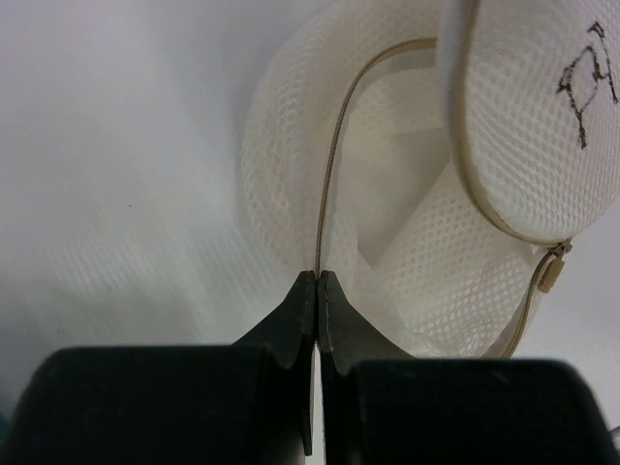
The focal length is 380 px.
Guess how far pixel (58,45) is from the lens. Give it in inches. 6.9 inches
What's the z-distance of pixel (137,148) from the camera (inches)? 7.3 inches
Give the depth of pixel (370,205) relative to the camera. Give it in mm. 200 millimetres
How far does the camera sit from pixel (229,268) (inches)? 7.8 inches
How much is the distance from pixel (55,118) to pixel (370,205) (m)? 0.159 metres
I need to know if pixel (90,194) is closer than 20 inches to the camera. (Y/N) Y
